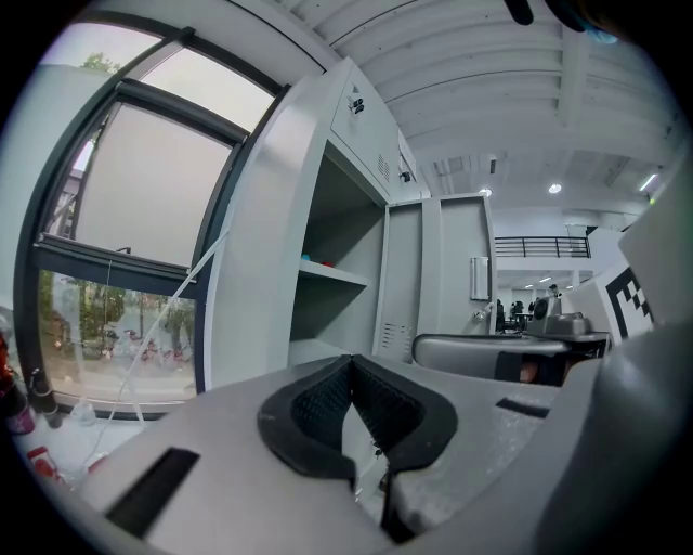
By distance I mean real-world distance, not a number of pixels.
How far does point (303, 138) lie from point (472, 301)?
441mm

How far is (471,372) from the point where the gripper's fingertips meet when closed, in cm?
7.6

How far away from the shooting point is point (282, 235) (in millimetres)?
189

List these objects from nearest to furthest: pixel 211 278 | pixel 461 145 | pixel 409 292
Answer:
pixel 409 292 < pixel 211 278 < pixel 461 145

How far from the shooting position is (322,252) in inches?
23.25

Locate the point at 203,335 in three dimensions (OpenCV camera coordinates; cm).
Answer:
(-65.9, 26.9, 57.5)

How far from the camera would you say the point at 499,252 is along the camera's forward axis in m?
4.327

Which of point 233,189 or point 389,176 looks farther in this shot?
point 233,189

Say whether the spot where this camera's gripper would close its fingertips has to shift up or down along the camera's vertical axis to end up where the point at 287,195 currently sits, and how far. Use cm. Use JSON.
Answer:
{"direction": "up", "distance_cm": 16.4}

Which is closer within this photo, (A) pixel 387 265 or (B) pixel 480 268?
(B) pixel 480 268

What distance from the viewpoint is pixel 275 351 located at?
0.586 feet

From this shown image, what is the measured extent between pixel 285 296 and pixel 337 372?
130mm

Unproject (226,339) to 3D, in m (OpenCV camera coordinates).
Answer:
(-0.260, 0.137, 0.292)

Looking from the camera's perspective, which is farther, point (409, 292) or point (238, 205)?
point (238, 205)

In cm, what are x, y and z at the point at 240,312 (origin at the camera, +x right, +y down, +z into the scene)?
(-18.2, 6.2, 24.6)

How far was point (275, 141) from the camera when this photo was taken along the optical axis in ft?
1.125

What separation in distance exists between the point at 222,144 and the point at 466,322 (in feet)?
4.284

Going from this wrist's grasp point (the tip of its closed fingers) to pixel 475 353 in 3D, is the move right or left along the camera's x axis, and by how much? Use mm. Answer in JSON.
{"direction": "right", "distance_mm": 70}

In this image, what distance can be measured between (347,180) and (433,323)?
0.377 m

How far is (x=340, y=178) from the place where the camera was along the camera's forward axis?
1.172ft

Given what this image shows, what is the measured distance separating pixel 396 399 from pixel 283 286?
0.546 feet

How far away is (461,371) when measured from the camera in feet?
0.271

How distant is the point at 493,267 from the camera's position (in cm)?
26.4

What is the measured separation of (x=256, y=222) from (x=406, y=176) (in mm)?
491

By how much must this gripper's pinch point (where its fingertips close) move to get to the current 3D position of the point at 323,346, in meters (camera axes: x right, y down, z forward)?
(-0.083, 0.159, 0.360)

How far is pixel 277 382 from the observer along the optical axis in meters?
0.069

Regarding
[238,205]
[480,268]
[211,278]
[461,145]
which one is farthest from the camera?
[461,145]
